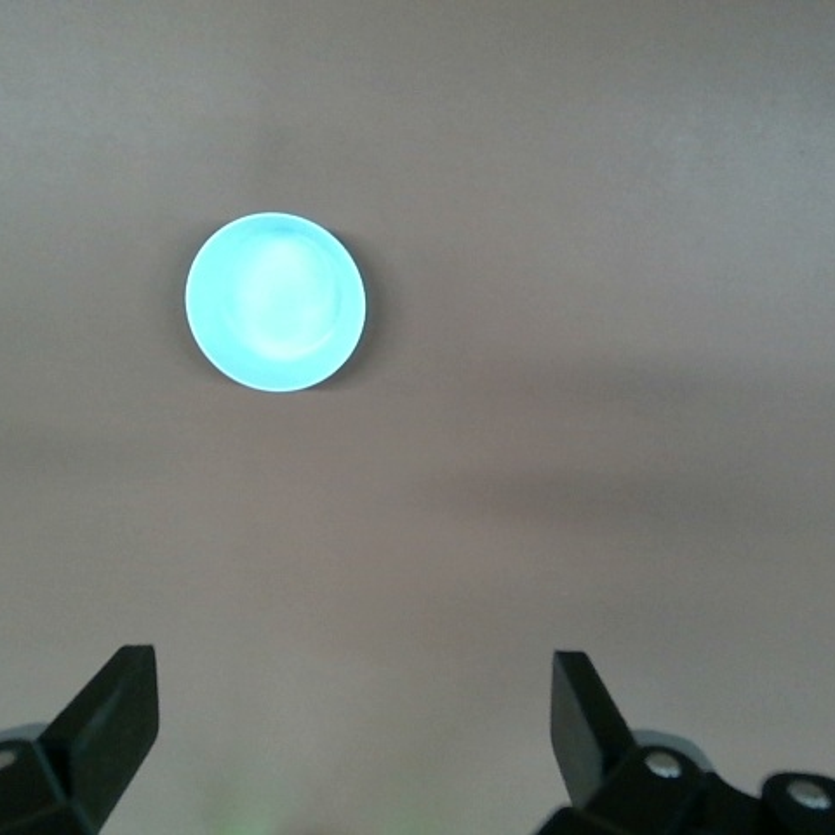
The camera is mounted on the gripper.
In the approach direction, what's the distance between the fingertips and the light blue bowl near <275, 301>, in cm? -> 34.3cm
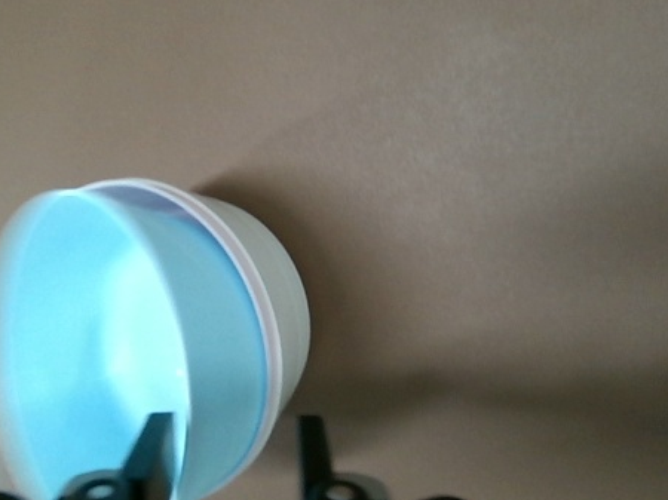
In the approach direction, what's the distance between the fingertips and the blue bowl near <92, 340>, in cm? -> 7.7cm
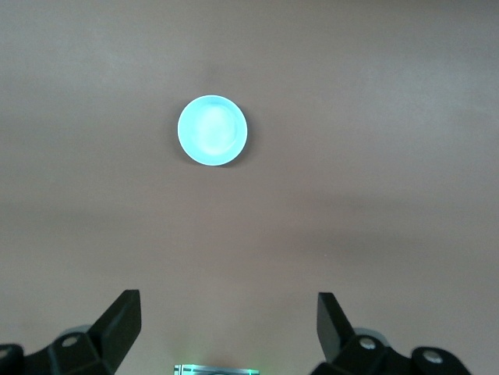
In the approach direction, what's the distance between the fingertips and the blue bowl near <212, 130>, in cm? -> 41.3cm
